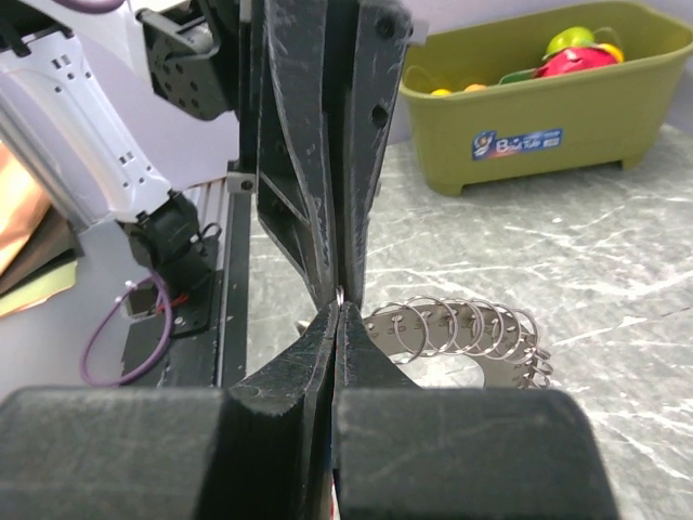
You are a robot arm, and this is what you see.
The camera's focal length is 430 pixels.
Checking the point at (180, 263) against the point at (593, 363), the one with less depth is the point at (593, 363).
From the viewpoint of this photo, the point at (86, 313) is 62.1 centimetres away.
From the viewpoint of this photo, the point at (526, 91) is 52.1 centimetres away.
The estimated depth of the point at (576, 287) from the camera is 48.3 centimetres.
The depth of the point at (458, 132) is 56.9 centimetres.
